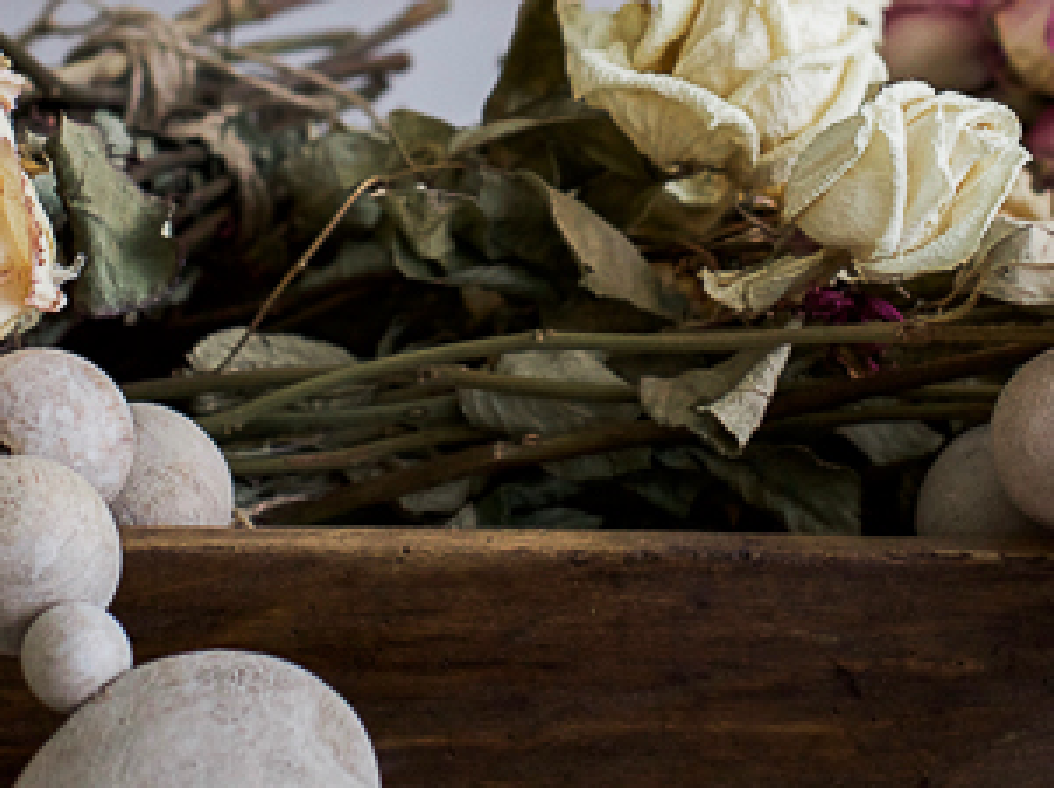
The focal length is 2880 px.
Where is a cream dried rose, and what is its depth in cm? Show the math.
Location: (726, 57)
Edges: (569, 68), (880, 50)
Span in pixels = √((880 − 569)² + (68 − 50)²) = 312 px
Physical span ≈ 6.4 cm
Depth = focal length × physical span / span in pixels = 2880 × 6.4 / 312 = 59.1 cm
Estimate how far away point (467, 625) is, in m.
0.558
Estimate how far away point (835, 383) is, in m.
0.601
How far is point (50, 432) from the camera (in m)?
0.548
